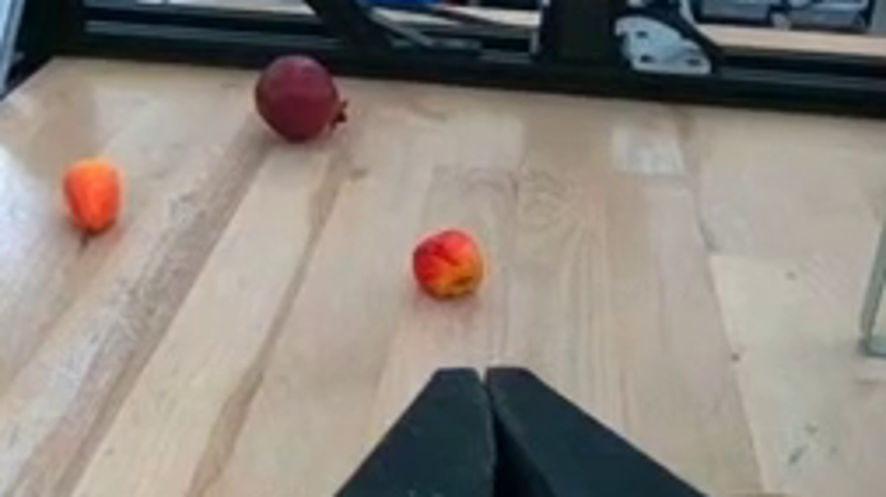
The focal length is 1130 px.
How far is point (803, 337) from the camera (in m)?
0.484
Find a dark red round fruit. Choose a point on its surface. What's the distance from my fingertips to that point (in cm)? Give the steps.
Where the fingertips would meet: at (476, 416), depth ≈ 10.9 cm
Dark red round fruit: at (295, 96), depth ≈ 64.6 cm
Ahead = object depth − fingertip depth = 64.6 − 10.9 = 53.7 cm
Right of the fingertips ≈ -5.1 cm
Down from the fingertips ≈ -9.1 cm
Distance = √(ahead² + right² + down²) = √(53.7² + (-5.1)² + (-9.1)²) = 54.7 cm
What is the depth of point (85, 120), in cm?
68.1
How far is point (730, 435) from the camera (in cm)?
42.2
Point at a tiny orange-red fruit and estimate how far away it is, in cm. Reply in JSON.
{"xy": [450, 260], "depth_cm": 49.7}
